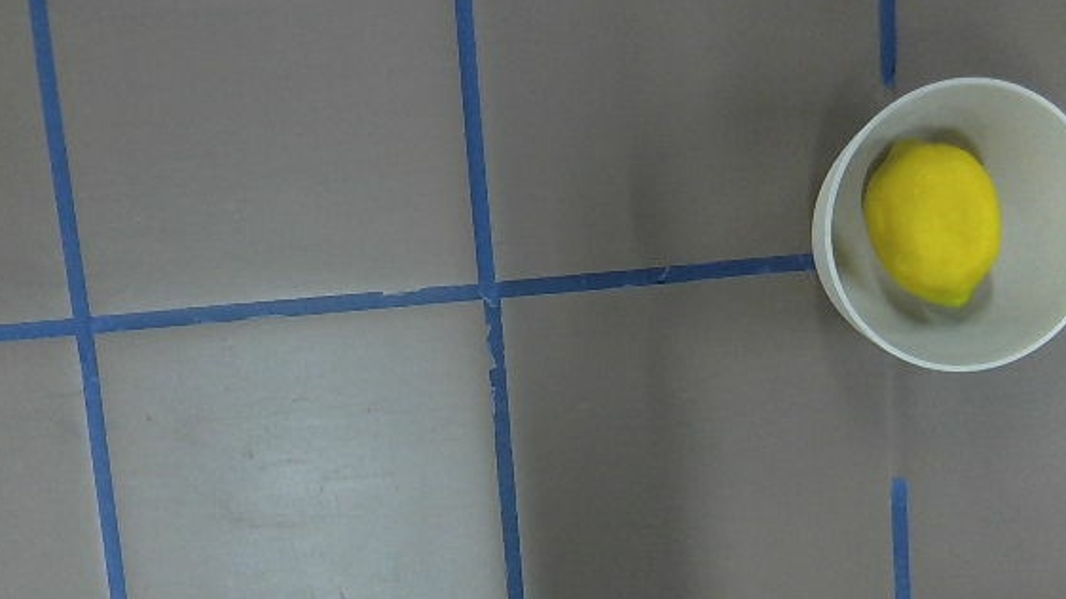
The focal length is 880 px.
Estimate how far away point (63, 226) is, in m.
0.509
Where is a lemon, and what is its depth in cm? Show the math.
Pixel: (932, 205)
Edge pixels: (874, 176), (994, 261)
Apparent size = √((994 - 874)² + (261 - 176)²) = 147 px
Actual size ≈ 7.8 cm
Depth = focal length × actual size / apparent size = 880 × 7.8 / 147 = 46.7 cm
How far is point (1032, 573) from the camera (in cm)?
55.0
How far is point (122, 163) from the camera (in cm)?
50.6
